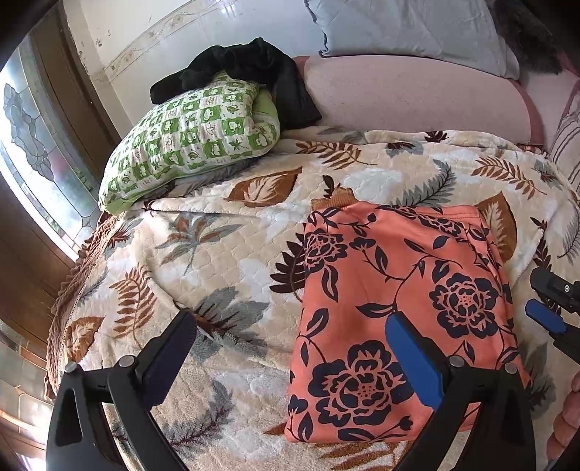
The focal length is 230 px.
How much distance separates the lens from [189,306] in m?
0.276

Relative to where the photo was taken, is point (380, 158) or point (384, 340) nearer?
point (384, 340)

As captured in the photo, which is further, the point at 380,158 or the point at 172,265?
the point at 380,158

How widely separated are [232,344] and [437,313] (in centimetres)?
20.5

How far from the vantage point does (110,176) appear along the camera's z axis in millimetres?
419

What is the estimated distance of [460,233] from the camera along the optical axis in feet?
0.707

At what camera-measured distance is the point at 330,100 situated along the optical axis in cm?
43.7

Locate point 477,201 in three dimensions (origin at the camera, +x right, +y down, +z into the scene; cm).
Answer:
(31.3, -6.3, 28.1)

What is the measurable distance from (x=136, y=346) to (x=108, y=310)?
0.442 ft

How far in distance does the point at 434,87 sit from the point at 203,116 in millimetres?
515

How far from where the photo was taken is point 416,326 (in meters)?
0.158

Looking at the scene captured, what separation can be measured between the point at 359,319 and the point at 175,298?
25.1 cm

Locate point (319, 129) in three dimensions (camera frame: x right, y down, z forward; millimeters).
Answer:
(66, -240, 468)

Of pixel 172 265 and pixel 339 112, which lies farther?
pixel 339 112

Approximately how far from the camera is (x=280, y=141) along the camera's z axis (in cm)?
49.2

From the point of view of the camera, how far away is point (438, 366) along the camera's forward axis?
59 millimetres

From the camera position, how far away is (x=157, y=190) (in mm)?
485

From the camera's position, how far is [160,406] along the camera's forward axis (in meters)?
0.178

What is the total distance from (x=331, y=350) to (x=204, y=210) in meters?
0.325

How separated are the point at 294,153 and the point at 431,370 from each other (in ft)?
1.585

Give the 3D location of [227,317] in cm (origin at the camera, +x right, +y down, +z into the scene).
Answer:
(-7.6, 9.9, 25.6)

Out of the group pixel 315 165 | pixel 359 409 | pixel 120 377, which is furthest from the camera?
pixel 315 165

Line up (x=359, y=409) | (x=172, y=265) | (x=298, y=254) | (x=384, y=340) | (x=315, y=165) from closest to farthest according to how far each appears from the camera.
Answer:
(x=359, y=409)
(x=384, y=340)
(x=298, y=254)
(x=172, y=265)
(x=315, y=165)
